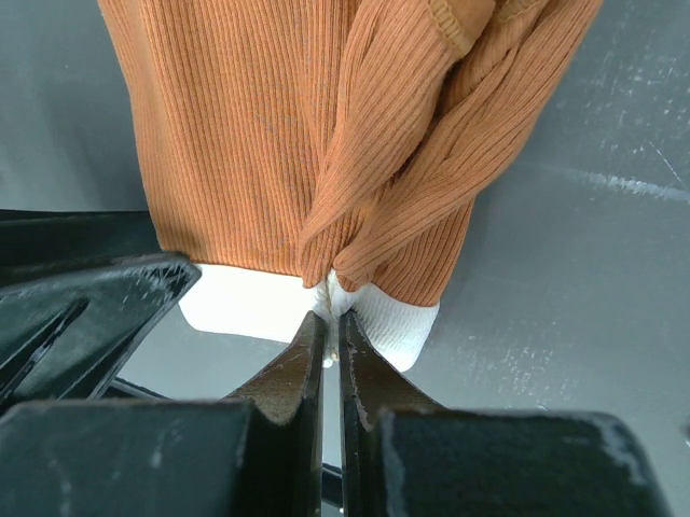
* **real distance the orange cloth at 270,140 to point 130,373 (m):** 0.200
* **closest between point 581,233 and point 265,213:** point 581,233
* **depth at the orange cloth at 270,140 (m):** 0.128
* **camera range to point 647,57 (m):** 0.093
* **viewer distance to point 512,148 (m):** 0.096
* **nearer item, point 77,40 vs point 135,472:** point 135,472
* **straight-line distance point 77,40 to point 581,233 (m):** 0.175
